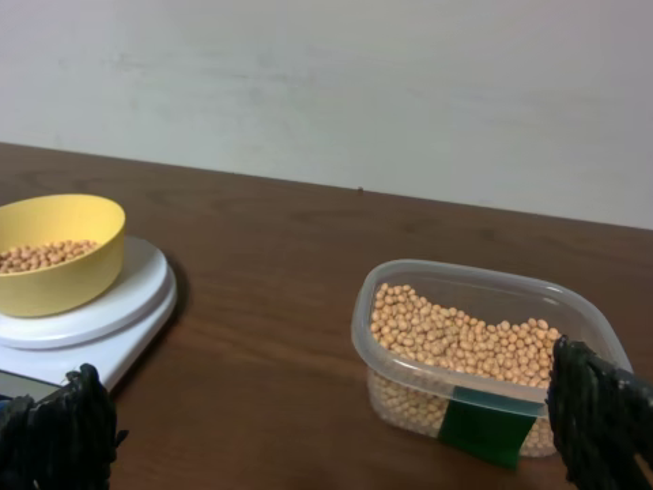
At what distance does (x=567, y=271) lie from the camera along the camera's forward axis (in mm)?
476

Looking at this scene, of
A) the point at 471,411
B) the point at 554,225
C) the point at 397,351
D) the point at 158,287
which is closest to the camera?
the point at 471,411

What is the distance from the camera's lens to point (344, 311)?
0.395 metres

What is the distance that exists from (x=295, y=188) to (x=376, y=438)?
398mm

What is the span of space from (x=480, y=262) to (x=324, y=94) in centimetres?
28.6

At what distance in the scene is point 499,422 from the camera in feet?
0.816

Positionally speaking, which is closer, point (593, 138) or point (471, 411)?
point (471, 411)

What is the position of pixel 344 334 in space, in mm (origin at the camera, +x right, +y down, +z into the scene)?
(15, 74, 370)

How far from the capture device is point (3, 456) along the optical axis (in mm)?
63

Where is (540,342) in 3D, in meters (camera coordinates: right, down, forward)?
(0.148, 0.067, 0.308)

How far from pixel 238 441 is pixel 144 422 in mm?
63

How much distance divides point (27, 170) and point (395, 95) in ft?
1.707

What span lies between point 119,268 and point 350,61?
0.371 metres

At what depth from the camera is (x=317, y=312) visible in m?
0.392

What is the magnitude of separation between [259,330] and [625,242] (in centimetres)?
45.9

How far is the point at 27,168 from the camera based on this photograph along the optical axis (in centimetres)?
62.1

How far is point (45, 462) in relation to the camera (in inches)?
2.86

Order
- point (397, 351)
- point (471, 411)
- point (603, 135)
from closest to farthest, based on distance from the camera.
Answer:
point (471, 411) → point (397, 351) → point (603, 135)

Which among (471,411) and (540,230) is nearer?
(471,411)

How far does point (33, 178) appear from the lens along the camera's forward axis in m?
0.590

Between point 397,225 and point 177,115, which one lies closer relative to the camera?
point 397,225

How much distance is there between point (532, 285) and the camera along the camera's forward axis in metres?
0.317

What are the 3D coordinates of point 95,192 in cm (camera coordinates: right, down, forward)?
(-30.0, -6.8, 56.4)
